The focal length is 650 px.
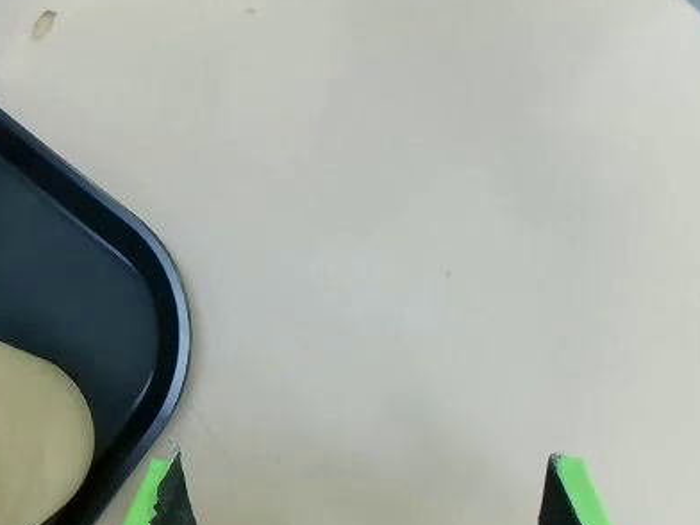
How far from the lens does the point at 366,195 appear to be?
0.874 feet

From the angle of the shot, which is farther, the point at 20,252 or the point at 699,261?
the point at 699,261

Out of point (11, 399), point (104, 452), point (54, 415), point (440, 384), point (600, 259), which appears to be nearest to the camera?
point (11, 399)

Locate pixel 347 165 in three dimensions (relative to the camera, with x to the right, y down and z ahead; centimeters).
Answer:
(-0.1, -4.1, 26.8)

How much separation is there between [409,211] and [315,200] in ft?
0.129

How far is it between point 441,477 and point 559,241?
11.3 centimetres

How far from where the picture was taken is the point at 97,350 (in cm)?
23.6

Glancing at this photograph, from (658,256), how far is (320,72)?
6.88 inches

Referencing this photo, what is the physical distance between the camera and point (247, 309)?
0.251 metres

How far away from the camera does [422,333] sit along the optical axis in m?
0.258

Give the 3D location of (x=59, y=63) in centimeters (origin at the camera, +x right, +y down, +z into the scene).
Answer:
(-12.9, -9.0, 26.2)

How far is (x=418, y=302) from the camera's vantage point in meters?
0.260

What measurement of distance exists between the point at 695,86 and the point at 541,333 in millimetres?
167

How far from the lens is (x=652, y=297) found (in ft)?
0.903

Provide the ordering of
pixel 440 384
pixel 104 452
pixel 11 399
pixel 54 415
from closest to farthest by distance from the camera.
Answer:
pixel 11 399, pixel 54 415, pixel 104 452, pixel 440 384

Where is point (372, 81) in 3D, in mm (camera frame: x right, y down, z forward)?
(10, -80, 278)

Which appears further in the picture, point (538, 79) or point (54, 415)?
point (538, 79)

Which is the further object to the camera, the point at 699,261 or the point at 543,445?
the point at 699,261

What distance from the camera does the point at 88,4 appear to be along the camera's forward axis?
0.269 meters

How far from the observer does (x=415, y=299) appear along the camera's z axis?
0.261m

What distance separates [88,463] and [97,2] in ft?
0.664

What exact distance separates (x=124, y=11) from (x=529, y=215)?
0.204 metres

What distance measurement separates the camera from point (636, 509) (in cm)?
25.5
